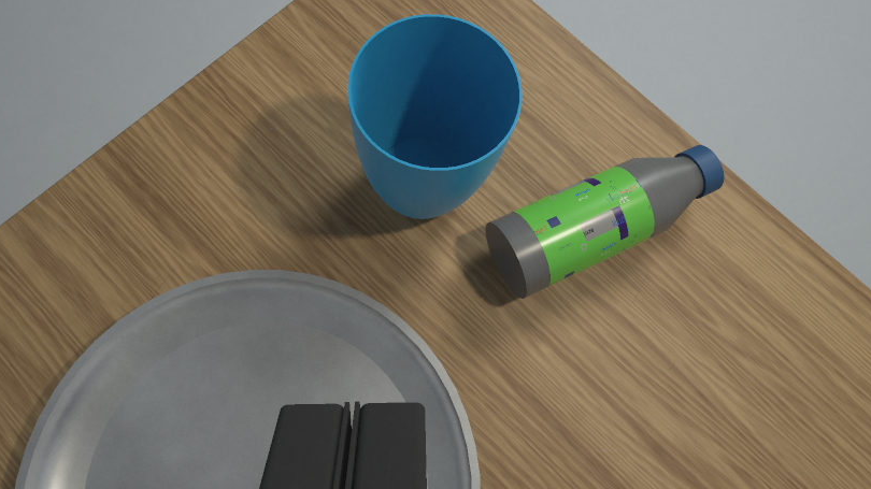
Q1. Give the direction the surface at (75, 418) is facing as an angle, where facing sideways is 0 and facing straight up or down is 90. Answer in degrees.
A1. 57

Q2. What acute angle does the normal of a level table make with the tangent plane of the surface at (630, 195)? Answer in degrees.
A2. 89

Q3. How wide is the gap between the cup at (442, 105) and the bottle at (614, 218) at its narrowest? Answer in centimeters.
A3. 1.8

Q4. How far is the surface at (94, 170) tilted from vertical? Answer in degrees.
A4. 90

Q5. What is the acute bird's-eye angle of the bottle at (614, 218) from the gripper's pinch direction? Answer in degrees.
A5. 25

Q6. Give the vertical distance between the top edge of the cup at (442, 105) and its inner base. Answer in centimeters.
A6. 10.9

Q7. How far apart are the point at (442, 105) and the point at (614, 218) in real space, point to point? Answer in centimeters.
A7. 11.9

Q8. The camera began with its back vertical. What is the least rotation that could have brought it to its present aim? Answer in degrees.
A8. 73

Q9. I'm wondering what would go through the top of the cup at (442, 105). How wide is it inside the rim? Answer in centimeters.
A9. 7.9

